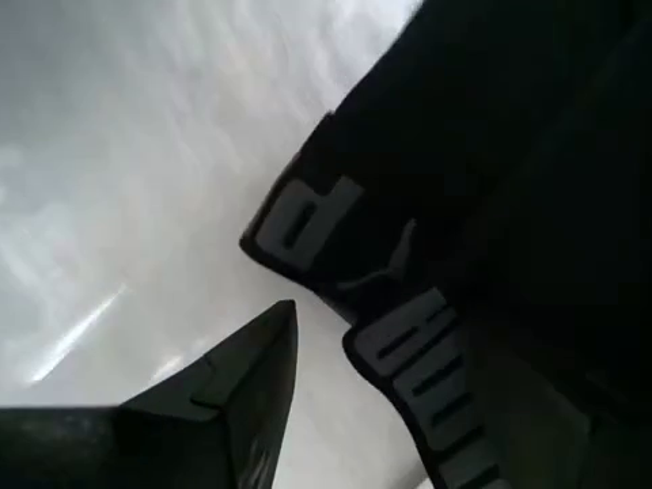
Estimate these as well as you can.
The surface at 162,357 — depth? [m] Leave out the unit. 0.137
Compared with the surface at 575,433, is the surface at 495,410 closer to the camera? Return a boolean. False
camera to the surface at 257,82 distance pls
[m] Leave out the unit. 0.119
